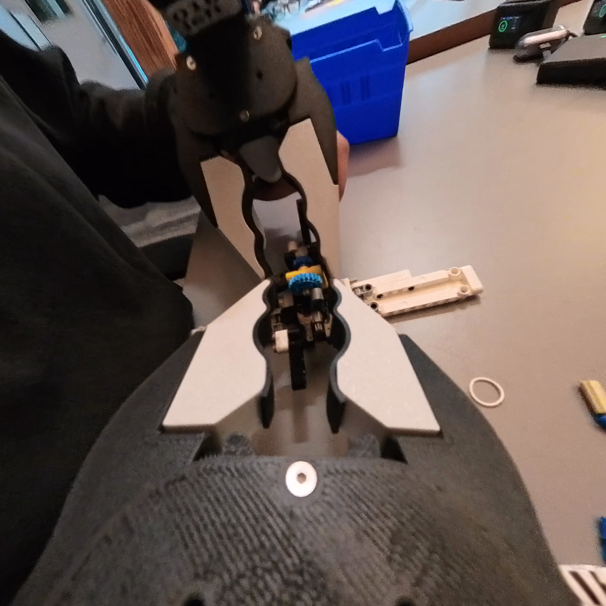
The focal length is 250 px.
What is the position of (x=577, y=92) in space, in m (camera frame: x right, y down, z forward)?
(0.323, -0.249, 0.299)

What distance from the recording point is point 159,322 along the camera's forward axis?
0.19 m

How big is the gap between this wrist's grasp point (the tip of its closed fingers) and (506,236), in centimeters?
18.2

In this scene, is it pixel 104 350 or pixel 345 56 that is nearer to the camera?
pixel 104 350

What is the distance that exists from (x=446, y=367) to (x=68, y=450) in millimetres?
205

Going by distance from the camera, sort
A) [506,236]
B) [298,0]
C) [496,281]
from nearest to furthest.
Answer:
[496,281] → [506,236] → [298,0]

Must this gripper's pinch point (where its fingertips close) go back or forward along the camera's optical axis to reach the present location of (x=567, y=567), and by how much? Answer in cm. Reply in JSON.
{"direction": "back", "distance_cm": 4.8}

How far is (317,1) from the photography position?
3.965ft

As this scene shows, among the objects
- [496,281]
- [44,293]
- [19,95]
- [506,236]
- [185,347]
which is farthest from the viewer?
[19,95]

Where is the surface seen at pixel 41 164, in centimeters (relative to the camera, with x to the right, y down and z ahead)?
(-17.2, -9.1, 16.8)

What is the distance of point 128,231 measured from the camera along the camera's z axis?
6.491 feet

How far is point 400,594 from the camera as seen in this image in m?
0.04

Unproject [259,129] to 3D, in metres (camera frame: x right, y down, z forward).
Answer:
(-0.027, -0.108, 0.158)

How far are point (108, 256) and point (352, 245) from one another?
198mm

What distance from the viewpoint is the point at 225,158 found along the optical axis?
0.17 m

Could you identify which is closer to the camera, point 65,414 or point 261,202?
point 65,414

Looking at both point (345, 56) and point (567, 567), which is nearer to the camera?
point (567, 567)

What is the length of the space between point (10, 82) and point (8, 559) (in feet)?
1.17

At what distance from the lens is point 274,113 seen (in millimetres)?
148

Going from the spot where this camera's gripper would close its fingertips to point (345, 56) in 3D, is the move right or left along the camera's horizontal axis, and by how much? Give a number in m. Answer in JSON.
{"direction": "right", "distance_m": 0.047}

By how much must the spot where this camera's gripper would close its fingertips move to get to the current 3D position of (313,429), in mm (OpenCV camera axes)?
(7, 95, 10)

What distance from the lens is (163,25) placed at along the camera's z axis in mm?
1255

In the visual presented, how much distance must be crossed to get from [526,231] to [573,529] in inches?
7.67

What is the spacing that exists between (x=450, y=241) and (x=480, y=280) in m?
0.05

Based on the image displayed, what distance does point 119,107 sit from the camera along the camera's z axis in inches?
10.21

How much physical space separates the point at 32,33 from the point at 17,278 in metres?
4.73

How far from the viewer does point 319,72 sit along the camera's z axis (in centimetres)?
29.7
